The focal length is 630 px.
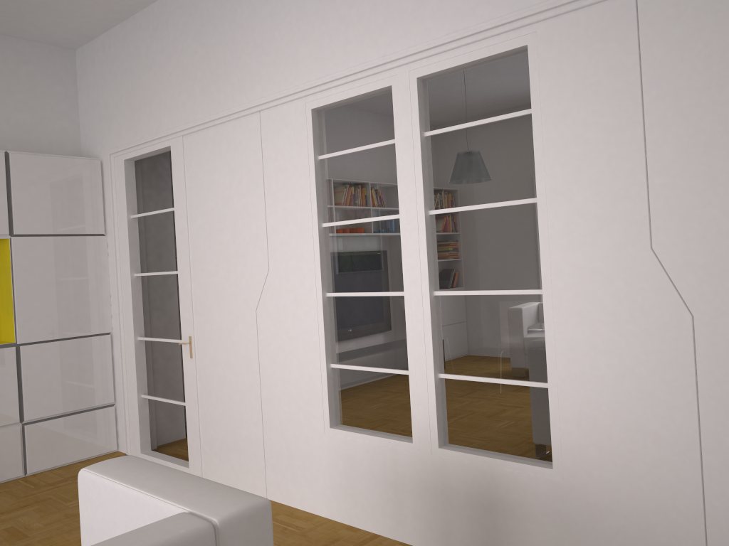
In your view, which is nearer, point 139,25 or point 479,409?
point 479,409

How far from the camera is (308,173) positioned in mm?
3667

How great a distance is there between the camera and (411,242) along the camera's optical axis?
3.18 meters

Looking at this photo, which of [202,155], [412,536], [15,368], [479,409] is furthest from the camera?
[15,368]

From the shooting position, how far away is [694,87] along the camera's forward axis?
2300mm

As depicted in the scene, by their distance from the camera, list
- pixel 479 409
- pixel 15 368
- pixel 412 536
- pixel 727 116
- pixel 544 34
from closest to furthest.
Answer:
pixel 727 116
pixel 544 34
pixel 479 409
pixel 412 536
pixel 15 368

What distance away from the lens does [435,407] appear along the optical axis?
3125 millimetres

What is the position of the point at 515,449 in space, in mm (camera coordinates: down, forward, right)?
(871, 2890, 689)

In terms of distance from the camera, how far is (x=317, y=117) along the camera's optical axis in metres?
3.66

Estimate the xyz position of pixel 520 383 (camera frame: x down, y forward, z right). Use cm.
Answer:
(56, 285, 71)

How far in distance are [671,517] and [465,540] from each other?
1.00 metres

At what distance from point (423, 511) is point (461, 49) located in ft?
7.48

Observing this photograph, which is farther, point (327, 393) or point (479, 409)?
point (327, 393)

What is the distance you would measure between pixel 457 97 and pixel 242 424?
2.53m

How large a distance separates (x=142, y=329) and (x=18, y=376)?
0.94 metres

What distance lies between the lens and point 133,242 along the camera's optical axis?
201 inches

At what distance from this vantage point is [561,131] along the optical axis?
2.64 meters

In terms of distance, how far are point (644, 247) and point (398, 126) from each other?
1.35m

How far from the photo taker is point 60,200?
5.06 meters

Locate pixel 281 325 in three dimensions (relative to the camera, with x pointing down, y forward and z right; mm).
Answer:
(403, 3876, -509)

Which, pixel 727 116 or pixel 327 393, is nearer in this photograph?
pixel 727 116

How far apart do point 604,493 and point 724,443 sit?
53 centimetres

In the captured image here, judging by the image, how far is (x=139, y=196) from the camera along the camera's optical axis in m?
5.33
